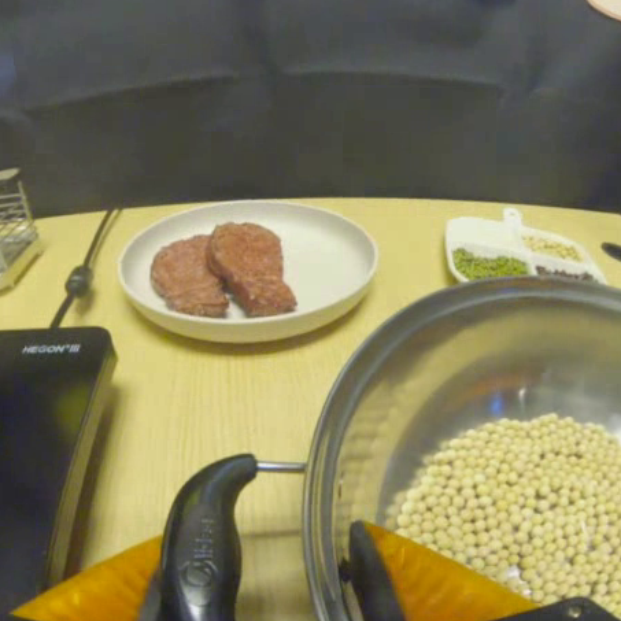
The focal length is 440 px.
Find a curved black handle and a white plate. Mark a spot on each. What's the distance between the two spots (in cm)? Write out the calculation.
Curved black handle: at (200, 539), depth ≈ 10.3 cm
White plate: at (328, 247), depth ≈ 39.1 cm
Offset in the image plane ≈ 16.1 cm
Depth offset = 39.1 − 10.3 = 28.8 cm
Distance = √(offset in the image plane² + depth offset²) = √(16.1² + 28.8²) = 33.0 cm
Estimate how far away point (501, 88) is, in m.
0.433
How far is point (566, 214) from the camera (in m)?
0.519
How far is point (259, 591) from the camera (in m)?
0.164
